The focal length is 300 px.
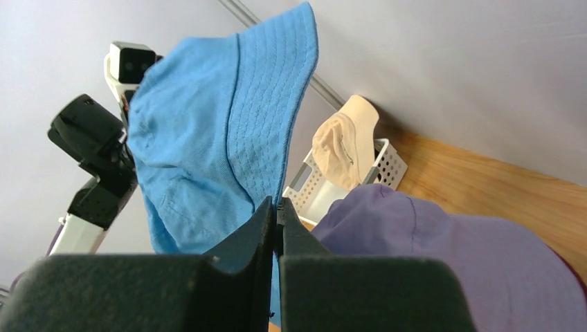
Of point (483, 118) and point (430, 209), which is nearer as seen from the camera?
point (430, 209)

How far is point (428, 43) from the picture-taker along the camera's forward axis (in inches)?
12.80

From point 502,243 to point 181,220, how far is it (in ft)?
0.849

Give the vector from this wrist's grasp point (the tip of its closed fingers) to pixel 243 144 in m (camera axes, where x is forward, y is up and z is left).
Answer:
(0.015, 0.030, 0.020)

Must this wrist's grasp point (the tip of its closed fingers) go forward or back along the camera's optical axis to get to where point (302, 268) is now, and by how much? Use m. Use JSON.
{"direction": "back", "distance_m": 0.116}

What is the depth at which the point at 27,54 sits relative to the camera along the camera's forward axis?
703 millimetres

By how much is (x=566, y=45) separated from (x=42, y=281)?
0.302m

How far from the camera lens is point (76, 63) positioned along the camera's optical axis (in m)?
0.732

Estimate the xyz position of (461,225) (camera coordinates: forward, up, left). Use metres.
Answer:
(0.238, -0.049, -0.138)

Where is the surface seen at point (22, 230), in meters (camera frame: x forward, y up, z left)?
(0.814, -0.184, 0.740)

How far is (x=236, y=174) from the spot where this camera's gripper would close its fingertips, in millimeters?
33

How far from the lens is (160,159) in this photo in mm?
193

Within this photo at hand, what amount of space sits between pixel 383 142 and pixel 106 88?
698mm

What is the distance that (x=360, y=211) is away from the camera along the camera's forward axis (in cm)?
23.6

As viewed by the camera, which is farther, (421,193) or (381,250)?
(421,193)

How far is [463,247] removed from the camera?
21.7 centimetres

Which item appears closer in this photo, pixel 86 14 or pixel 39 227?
pixel 86 14

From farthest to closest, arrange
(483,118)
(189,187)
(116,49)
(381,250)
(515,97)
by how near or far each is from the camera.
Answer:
(483,118)
(116,49)
(515,97)
(381,250)
(189,187)

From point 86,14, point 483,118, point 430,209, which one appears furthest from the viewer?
point 86,14

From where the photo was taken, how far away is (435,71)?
0.366 metres

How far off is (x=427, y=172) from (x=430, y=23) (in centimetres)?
33.0

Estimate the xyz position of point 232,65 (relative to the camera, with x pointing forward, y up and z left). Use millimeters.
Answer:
(186, 62, 36)

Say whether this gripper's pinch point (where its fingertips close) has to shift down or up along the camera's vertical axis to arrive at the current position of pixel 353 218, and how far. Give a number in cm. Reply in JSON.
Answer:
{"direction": "down", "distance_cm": 2.4}

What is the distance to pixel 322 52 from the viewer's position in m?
0.632

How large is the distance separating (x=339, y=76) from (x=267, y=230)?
2.097ft

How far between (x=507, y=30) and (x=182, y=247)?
0.958ft

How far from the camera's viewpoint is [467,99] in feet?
1.216
